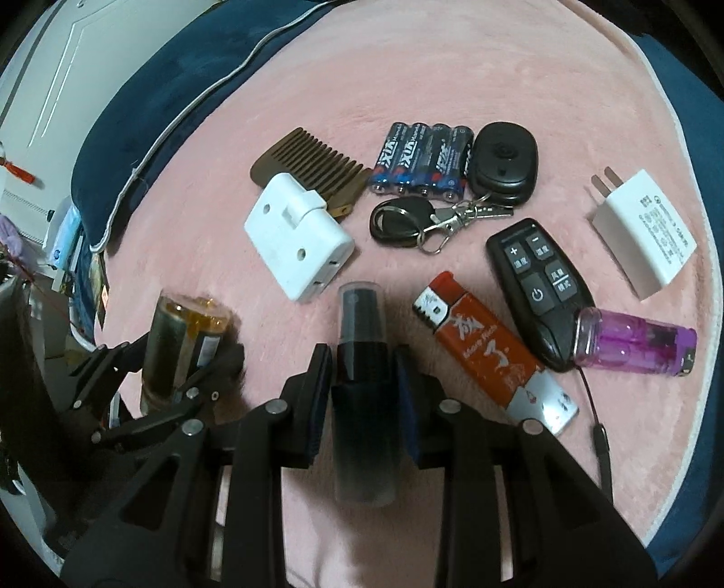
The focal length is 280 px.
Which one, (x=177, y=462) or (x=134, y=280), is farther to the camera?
(x=134, y=280)

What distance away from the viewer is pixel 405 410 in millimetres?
83

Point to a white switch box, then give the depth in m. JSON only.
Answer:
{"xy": [298, 235], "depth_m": 0.129}

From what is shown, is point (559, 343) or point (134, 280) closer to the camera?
point (559, 343)

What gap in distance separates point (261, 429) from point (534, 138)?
181mm

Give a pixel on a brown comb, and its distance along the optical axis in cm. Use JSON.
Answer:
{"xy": [312, 158], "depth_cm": 16.6}

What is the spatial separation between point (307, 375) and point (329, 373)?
0.52 inches

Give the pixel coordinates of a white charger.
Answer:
[642, 235]

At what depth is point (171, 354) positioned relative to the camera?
11.2 cm

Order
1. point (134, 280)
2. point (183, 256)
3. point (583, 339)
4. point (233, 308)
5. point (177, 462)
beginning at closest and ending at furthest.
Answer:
point (177, 462) → point (583, 339) → point (233, 308) → point (183, 256) → point (134, 280)

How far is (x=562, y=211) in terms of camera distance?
0.10m

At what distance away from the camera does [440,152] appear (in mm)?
129

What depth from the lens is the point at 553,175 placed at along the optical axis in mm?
107

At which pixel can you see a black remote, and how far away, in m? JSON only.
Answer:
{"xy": [538, 281], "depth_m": 0.093}

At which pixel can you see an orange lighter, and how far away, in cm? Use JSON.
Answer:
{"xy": [484, 348], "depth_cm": 9.5}

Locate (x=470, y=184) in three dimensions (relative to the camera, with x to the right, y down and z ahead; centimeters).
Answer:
(5.5, -5.1, 12.1)

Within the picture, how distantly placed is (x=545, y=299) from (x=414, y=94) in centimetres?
15.7

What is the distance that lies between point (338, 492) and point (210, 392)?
78 mm

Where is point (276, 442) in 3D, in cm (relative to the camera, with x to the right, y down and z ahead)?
(-2.3, 4.3, 6.8)

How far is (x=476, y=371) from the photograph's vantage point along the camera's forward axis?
9.3cm

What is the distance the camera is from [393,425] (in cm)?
9.8

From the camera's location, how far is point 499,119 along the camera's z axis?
12.6cm

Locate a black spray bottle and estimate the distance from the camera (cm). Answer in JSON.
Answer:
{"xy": [362, 362], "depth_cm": 10.6}
